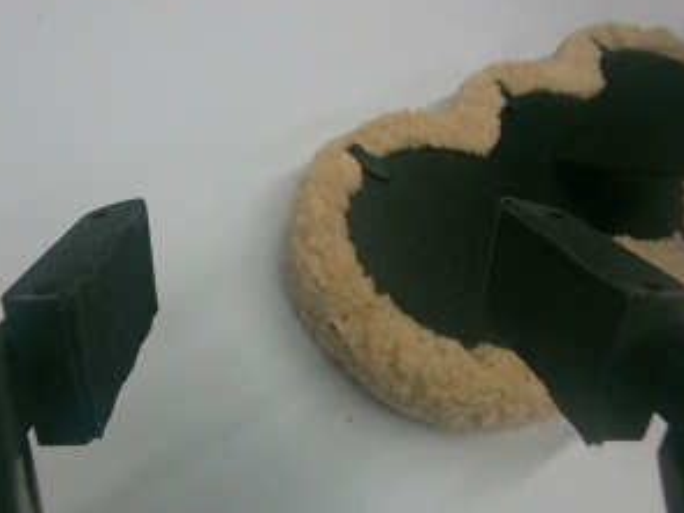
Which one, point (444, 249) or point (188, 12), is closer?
point (444, 249)

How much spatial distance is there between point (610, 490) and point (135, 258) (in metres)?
0.177

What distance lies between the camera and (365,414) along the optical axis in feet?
0.563

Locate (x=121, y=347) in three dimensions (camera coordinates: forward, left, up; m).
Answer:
(0.080, 0.037, -0.015)

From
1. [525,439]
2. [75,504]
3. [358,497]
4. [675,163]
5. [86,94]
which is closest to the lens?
[75,504]

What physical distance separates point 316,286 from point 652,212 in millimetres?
152

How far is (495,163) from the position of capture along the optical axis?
219 millimetres

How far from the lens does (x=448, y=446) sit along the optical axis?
0.174m

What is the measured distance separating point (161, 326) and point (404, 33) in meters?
0.232

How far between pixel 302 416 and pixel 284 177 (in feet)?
0.339

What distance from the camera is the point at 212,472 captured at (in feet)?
0.484

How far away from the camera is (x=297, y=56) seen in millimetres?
268

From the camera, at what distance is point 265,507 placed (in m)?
0.147

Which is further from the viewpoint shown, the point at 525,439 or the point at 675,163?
the point at 675,163

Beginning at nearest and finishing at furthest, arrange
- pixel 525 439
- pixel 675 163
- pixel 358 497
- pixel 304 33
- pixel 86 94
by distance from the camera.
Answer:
1. pixel 358 497
2. pixel 525 439
3. pixel 86 94
4. pixel 675 163
5. pixel 304 33

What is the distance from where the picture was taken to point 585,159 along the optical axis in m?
0.233

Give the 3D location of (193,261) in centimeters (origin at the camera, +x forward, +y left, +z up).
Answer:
(18.4, 5.6, -0.2)

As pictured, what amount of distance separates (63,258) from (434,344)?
0.117 meters

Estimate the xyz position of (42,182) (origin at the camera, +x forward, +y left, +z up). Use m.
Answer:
(0.184, 0.117, 0.029)

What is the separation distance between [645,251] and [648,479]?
0.273 ft

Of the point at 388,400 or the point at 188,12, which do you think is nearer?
the point at 388,400

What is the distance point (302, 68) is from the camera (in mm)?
264

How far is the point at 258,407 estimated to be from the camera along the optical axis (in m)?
0.162
